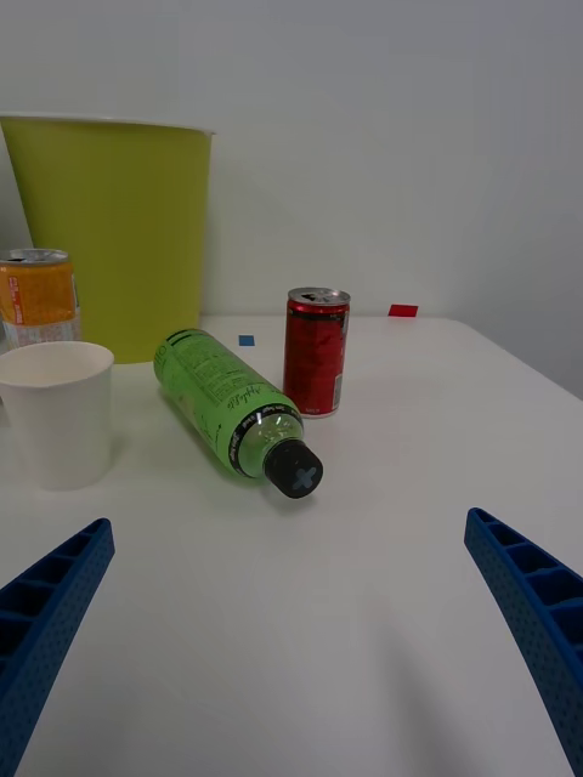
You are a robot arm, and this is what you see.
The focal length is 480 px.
Of the orange-and-white can at (39, 296) and the green-label bottle at (225, 407), how many sit further left in the photo than the green-label bottle at (225, 407): one or none?
one
Is the x-value of the red can at (316, 349) larger than that of the white paper cup in the image?
yes
To keep a tool well away from the white paper cup, on which side of the red can at (316, 349) should it wait, right or left in the image?
right
Moving the light green bin at (114, 231) which way, left or right, would make it more off-centre in the picture?
left
To get the green-label bottle at (225, 407) sliding toward the orange-and-white can at (39, 296), which side of it do I hit, left or right, camera view?
right
